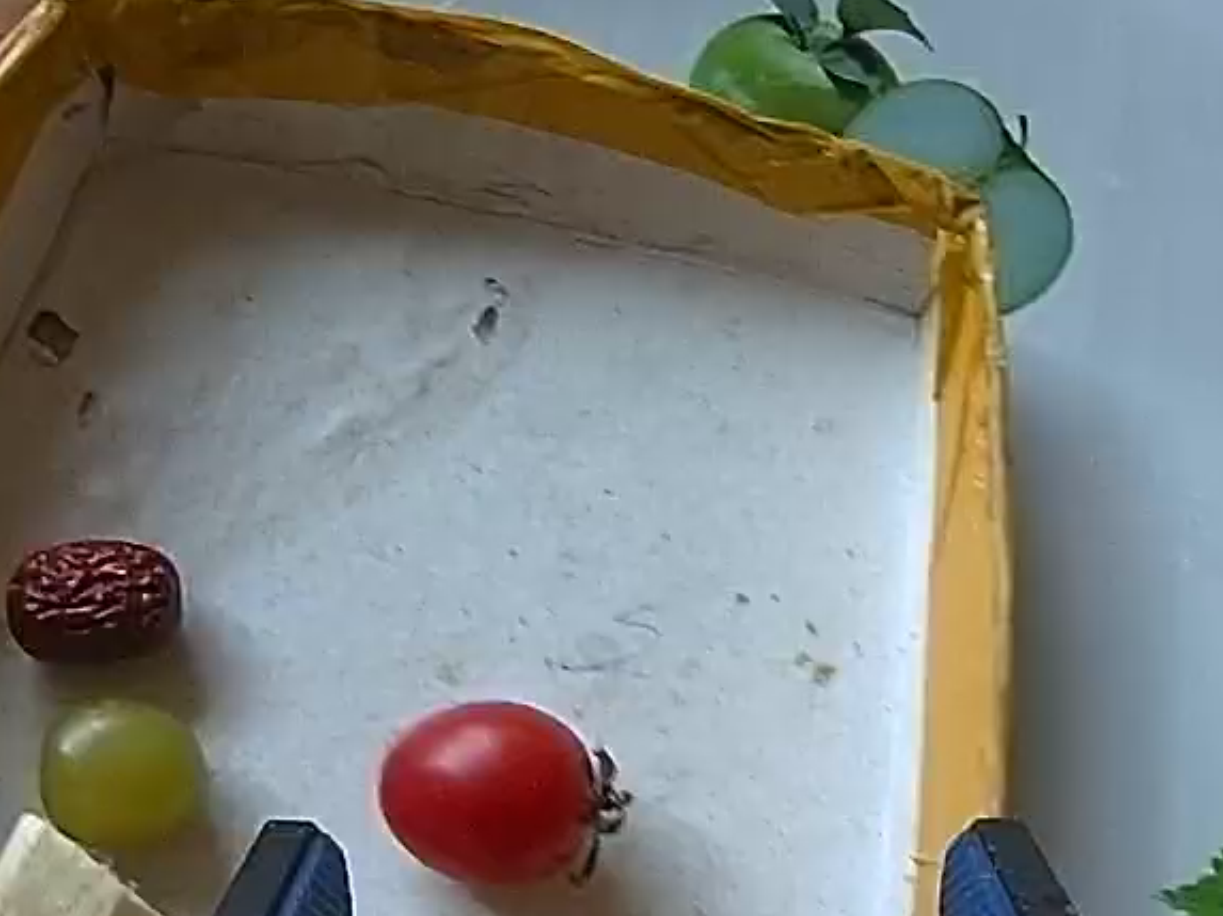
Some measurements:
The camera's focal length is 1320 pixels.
### What's the 3D distance the red cherry tomato at pixel (485,788) to the yellow-rimmed white foam tray at pixel (933,605)?
Close to 8.5 cm.

### check: width of the red cherry tomato < 6 cm? (yes/no)
Yes

### Determine whether the red cherry tomato or the yellow-rimmed white foam tray is closer to the camera.
The red cherry tomato is the nearer one.

